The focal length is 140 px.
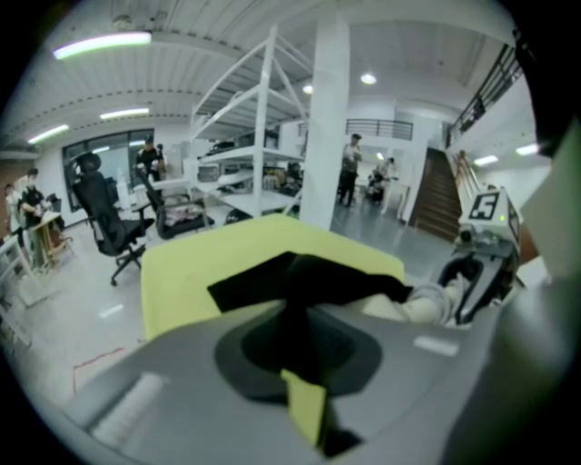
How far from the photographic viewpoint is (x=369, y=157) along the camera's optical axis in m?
5.389

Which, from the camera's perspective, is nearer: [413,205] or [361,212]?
[413,205]

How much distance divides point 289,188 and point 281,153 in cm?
84.6

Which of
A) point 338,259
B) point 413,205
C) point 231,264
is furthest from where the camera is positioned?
point 413,205

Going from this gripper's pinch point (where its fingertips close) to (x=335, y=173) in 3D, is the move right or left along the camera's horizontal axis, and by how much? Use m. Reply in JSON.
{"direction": "right", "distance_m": 0.356}

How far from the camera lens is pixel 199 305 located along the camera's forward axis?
0.731ft

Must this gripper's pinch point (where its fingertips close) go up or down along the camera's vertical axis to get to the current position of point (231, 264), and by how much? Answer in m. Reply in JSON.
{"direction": "down", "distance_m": 0.032}

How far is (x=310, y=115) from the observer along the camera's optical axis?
2.930 ft

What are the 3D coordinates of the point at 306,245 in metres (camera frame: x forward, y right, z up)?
(0.460, 0.045, -0.044)

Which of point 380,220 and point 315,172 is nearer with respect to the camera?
point 315,172

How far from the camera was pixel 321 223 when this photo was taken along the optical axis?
1242mm

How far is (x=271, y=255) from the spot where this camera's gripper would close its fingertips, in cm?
29.5

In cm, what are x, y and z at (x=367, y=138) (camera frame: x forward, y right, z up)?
(514.8, 343.9, 439.4)

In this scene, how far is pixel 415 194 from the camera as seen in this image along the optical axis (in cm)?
192.7

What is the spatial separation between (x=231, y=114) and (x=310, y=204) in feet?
3.822

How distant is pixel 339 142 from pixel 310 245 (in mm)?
1001

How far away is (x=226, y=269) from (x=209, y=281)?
2.10 inches

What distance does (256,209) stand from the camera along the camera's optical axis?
0.916 m

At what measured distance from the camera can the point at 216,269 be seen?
0.318 m

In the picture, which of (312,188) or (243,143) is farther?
(243,143)

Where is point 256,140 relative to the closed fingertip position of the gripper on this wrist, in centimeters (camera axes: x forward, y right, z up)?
(62.3, -23.4, 62.5)

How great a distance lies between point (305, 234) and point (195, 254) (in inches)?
15.18

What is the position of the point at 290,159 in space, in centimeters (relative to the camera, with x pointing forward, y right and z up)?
(117.9, -2.1, 68.4)

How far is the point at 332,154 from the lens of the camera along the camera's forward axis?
0.988 metres

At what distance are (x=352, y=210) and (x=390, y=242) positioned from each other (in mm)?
1365

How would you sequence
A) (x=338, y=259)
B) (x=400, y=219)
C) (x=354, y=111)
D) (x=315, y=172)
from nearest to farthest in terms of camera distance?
(x=338, y=259), (x=315, y=172), (x=400, y=219), (x=354, y=111)

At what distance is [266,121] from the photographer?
124.1 centimetres
